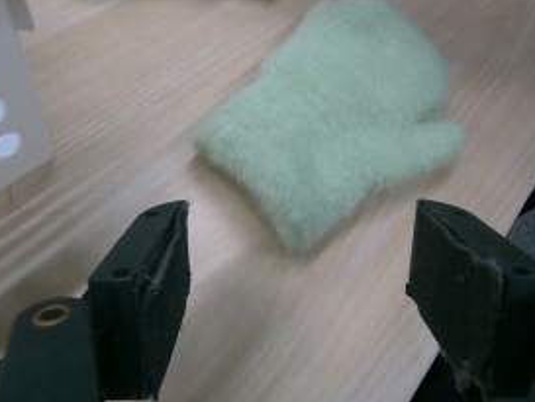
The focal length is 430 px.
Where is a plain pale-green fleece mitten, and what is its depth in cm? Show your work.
Pixel: (330, 132)
Edge pixels: (275, 51), (393, 183)
Size in the image = sqrt((393 - 275)^2 + (183 - 51)^2) = 177 px
Real size: about 6.7 cm
Depth = focal length * real size / size in the image = 430 * 6.7 / 177 = 16.3 cm
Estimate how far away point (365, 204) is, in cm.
16.5
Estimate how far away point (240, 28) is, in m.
0.198
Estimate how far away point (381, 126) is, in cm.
16.0
